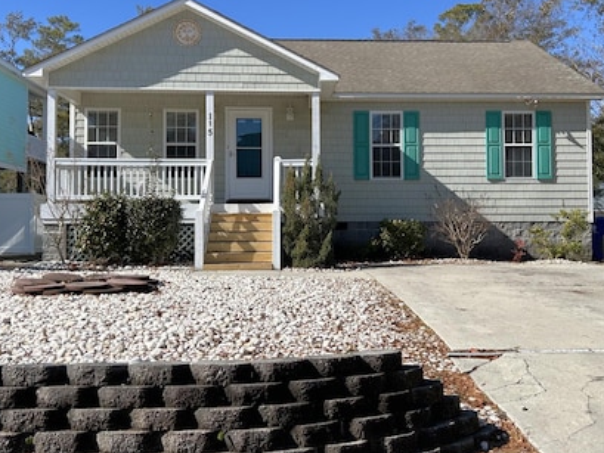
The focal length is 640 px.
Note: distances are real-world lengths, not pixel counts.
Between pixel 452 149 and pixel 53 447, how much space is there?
11346mm

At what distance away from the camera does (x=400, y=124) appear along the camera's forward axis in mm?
13463

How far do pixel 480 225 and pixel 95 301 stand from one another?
8.97 m

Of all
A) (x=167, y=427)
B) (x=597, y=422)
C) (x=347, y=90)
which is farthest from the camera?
(x=347, y=90)

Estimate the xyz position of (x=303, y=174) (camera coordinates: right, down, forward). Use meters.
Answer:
(0.03, -0.89, 10.91)

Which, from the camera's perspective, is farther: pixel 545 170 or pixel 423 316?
pixel 545 170

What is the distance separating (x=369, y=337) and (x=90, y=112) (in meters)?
9.80

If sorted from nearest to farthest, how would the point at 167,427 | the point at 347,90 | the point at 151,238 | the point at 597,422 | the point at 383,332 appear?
the point at 167,427 → the point at 597,422 → the point at 383,332 → the point at 151,238 → the point at 347,90

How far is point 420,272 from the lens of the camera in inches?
403

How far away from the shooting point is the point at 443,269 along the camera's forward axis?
10.7 meters

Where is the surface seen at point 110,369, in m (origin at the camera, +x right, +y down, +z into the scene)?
(-1.00, 0.74, 3.47)

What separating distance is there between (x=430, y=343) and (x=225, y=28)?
324 inches

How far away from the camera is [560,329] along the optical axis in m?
6.10

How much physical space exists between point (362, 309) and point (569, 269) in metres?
5.92

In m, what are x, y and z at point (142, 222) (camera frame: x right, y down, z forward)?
(-2.62, -0.08, 10.74)

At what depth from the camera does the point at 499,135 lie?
43.9ft

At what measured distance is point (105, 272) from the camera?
940cm

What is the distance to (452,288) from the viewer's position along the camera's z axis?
27.6 feet

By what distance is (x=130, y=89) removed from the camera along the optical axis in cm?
1193

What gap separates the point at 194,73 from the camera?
11932 mm

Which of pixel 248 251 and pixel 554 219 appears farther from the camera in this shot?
pixel 554 219

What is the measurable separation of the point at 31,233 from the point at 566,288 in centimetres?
1406

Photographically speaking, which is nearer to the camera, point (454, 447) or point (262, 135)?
point (454, 447)
